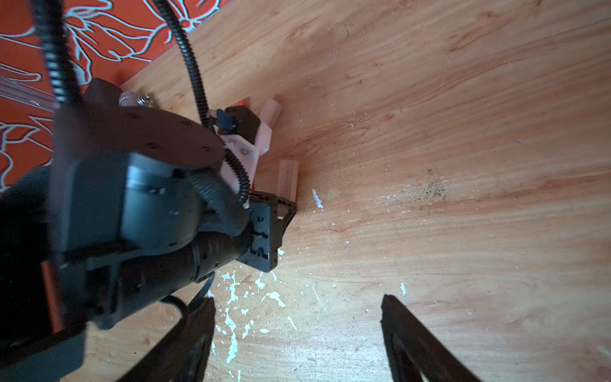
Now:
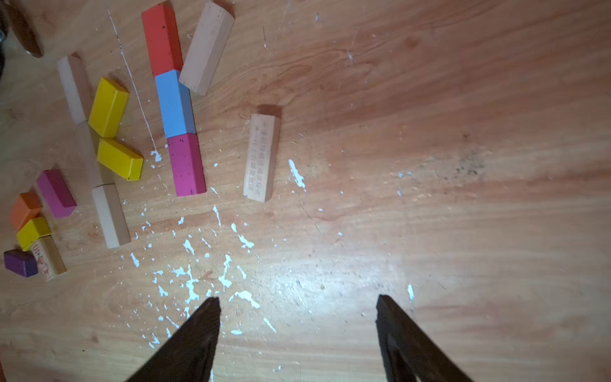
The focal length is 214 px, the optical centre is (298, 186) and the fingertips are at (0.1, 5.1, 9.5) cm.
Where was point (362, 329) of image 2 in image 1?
[367, 324]
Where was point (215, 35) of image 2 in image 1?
[271, 115]
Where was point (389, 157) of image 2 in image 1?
[380, 186]
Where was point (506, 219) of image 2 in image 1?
[467, 227]
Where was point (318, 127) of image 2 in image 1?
[332, 167]
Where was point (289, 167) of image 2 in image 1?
[312, 194]
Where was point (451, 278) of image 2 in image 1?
[433, 276]
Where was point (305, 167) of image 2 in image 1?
[323, 194]
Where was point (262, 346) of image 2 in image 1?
[284, 345]
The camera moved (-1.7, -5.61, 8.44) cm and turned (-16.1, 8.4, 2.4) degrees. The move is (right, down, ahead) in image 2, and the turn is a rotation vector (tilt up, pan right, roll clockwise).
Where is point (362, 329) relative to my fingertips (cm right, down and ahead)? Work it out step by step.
In image 1: (367, 324)
Lens distortion: small
With the camera's turn undone = (367, 324) rotated by (16.1, -8.4, -2.4) degrees = (331, 245)
Disparity in y = 245 − 329 = -84 px
Pixels from centre = 245 − 186 = 59 px
Depth = (focal length × move down − pixels from centre × move ahead) / disparity = (214 × (-5.61) − 59 × 8.44) / (-84) = (-1200.54 − 497.96) / (-84) = -1698.5 / (-84) = 20.2 cm
Right of the camera ≈ 6.1 cm
Down from the camera ≈ 12.6 cm
Offset = (right, down, depth) − fingertips = (6.1, 12.6, 20.2) − (0.1, 5.1, 9.5) = (6.0, 7.5, 10.7) cm
Would the fingertips close on that exact spot? no
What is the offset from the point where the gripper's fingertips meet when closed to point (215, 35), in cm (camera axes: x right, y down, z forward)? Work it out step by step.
In image 1: (271, 115)
Lens distortion: small, but non-square pixels can throw off triangulation
Depth by eye ≈ 20.0 cm
Right of the camera ≈ -7.8 cm
Down from the camera ≈ -13.2 cm
Offset = (right, down, depth) − fingertips = (-7.8, -13.2, 20.0) − (0.1, 5.1, 9.5) = (-7.9, -18.3, 10.5) cm
Would the fingertips close on that exact spot? no
